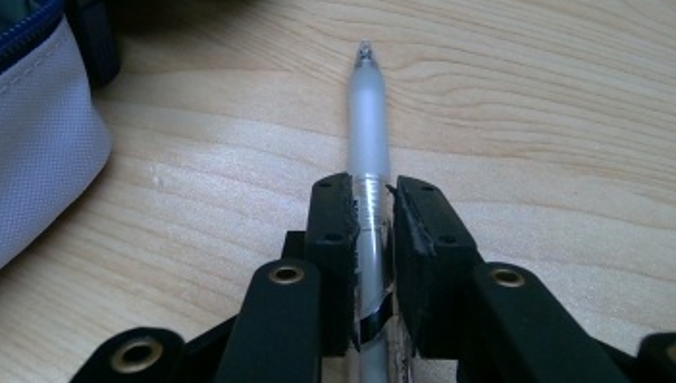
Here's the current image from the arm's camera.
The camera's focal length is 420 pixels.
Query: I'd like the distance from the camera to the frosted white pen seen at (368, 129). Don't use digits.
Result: One hundred nine millimetres.
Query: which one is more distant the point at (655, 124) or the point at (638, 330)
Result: The point at (655, 124).
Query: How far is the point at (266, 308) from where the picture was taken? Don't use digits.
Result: Sixty-two millimetres.
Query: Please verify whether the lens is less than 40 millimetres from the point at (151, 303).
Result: No.
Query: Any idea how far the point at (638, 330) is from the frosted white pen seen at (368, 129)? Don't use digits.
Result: Eighty-five millimetres.
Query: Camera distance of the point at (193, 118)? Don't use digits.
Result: One hundred thirty millimetres.
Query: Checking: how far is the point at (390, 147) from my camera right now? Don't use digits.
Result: One hundred twenty-three millimetres.
